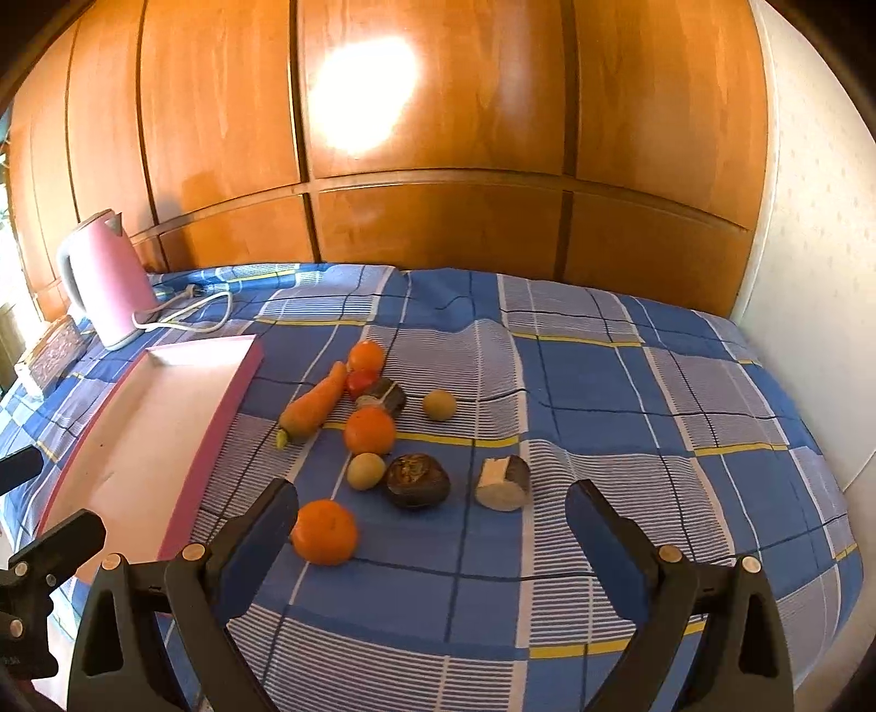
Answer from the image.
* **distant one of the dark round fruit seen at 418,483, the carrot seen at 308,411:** The carrot
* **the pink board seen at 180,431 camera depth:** 26.0 centimetres
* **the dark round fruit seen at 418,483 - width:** 4.2 centimetres
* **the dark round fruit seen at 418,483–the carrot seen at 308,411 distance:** 11.1 centimetres
